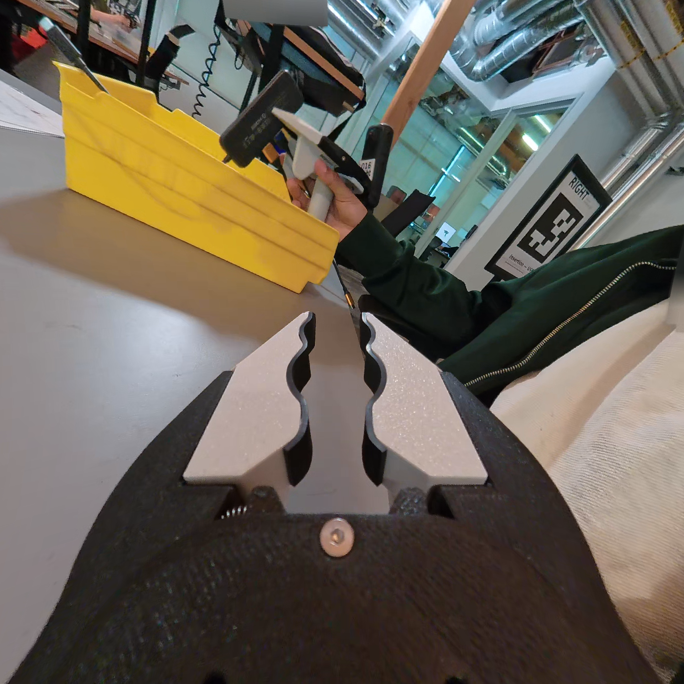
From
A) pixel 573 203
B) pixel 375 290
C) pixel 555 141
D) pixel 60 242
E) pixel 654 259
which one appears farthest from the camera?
pixel 555 141

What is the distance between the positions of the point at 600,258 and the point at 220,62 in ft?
22.713

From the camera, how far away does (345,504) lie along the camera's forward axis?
0.602 feet

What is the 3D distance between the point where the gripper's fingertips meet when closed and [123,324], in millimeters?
160

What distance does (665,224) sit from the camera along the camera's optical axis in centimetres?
211.8

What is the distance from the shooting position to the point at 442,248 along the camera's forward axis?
4295 millimetres

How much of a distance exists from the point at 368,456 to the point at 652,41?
320.0 centimetres

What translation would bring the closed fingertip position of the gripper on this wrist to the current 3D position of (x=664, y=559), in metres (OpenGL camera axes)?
(0.205, -0.153, -0.030)

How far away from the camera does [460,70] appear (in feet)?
10.980

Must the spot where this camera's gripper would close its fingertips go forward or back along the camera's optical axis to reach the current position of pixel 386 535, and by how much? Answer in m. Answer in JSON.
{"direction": "back", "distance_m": 0.102}

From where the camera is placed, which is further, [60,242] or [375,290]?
[375,290]

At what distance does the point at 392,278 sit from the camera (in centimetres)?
46.9

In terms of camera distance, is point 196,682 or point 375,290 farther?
point 375,290

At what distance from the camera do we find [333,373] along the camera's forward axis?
0.294m

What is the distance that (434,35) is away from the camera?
2152 mm

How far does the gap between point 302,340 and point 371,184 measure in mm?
412

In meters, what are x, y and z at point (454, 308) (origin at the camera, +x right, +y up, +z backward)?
(0.187, 0.056, -0.478)

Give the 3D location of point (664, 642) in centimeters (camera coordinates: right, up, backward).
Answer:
(19.4, -18.0, -17.2)

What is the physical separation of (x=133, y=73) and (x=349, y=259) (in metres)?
4.129

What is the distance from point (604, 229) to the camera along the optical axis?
2.432m

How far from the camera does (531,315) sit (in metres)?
0.343

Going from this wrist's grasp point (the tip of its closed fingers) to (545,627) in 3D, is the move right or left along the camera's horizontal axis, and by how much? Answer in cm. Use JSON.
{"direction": "right", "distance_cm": 2.9}

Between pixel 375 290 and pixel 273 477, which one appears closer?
pixel 273 477

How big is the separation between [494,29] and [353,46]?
10.444ft

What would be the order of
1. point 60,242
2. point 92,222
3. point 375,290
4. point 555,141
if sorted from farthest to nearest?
1. point 555,141
2. point 375,290
3. point 92,222
4. point 60,242

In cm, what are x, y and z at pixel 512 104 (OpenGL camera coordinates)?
(193.3, 268.8, -325.4)

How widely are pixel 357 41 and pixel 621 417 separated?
651.9cm
